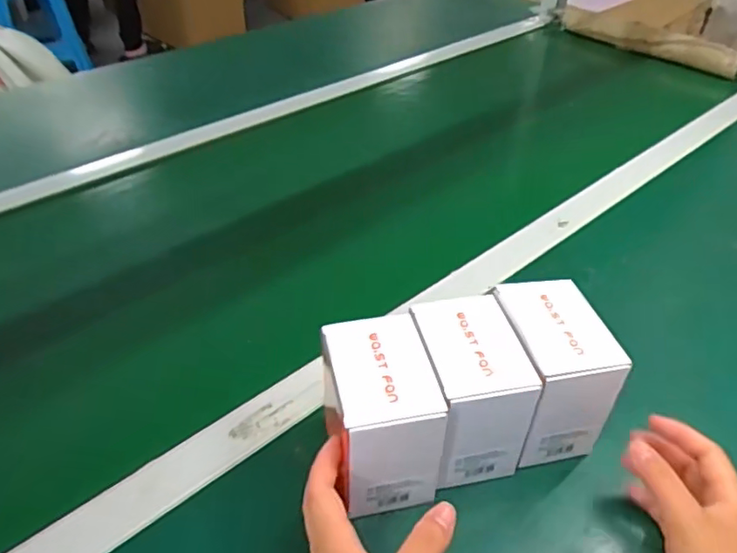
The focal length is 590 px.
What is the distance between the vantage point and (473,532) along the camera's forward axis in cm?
40.8

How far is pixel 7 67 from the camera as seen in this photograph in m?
1.10

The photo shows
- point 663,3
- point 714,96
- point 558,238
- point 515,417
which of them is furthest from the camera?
point 663,3

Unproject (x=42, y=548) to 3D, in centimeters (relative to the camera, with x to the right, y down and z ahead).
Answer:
(-21.2, 17.7, 38.4)

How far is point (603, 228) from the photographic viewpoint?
659 mm

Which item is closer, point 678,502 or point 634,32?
point 678,502

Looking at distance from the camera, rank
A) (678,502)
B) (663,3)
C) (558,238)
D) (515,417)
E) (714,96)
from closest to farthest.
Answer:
1. (678,502)
2. (515,417)
3. (558,238)
4. (714,96)
5. (663,3)

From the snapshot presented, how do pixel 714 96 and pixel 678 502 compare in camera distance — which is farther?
pixel 714 96

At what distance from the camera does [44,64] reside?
1145 mm

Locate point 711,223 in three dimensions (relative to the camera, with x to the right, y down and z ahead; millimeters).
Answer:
(385, -59, 664)

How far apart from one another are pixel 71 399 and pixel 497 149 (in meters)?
0.96

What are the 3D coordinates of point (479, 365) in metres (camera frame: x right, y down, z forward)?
(0.070, 0.057, 0.374)

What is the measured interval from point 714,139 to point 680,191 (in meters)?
0.18

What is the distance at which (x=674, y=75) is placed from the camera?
1069 millimetres

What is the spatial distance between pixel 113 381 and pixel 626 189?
67.7cm

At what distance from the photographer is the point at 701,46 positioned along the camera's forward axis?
40.05 inches

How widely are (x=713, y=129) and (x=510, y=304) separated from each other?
0.64 metres

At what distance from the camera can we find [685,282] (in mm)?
596

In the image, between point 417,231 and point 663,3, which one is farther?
point 663,3

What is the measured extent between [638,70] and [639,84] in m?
0.03

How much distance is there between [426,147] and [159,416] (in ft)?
2.40

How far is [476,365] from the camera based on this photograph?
0.38 metres

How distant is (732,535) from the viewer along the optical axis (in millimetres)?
321
